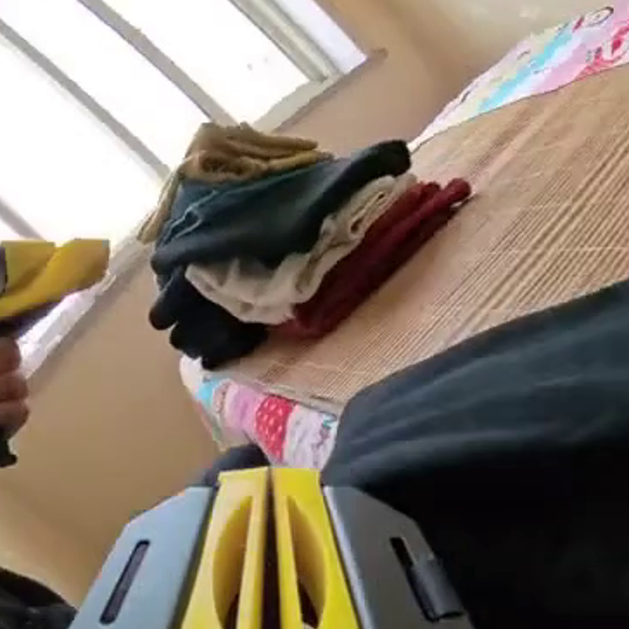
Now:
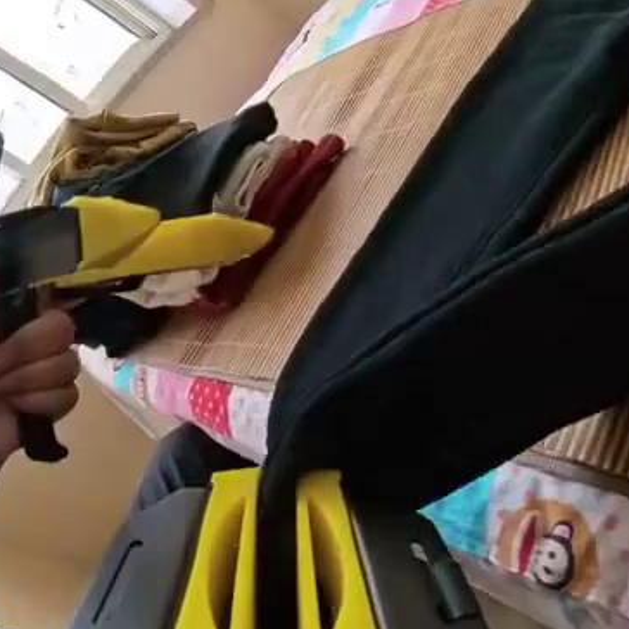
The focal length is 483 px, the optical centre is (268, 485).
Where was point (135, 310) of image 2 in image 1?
[232, 323]
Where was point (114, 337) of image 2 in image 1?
[211, 350]
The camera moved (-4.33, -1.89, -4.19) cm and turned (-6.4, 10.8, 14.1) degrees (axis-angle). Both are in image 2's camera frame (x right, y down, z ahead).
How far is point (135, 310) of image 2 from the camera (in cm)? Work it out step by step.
Match in image 1: (232, 323)
Lens distortion: too large to triangulate
Estimated depth ≈ 66.4 cm
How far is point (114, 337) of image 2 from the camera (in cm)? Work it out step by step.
Match in image 1: (211, 350)
Lens distortion: too large to triangulate
Estimated depth ≈ 70.2 cm
